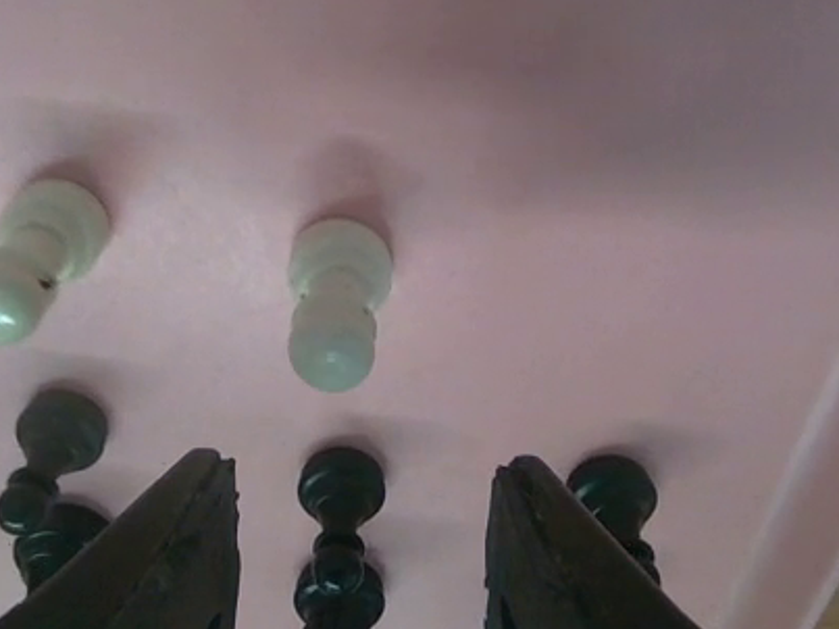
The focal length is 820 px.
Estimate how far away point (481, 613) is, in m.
0.16
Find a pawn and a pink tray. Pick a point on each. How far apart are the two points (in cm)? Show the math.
Pawn: pixel (61, 425), depth ~ 13.9 cm
Pink tray: pixel (681, 140), depth ~ 11.8 cm
Gap in the image plane ~ 10.8 cm
Depth gap = 13.9 - 11.8 = 2.1 cm
Distance = sqrt(gap in the image plane**2 + depth gap**2) = sqrt(10.8**2 + 2.1**2) = 11.0 cm
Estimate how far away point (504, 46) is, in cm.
11.3
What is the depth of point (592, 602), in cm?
6.1
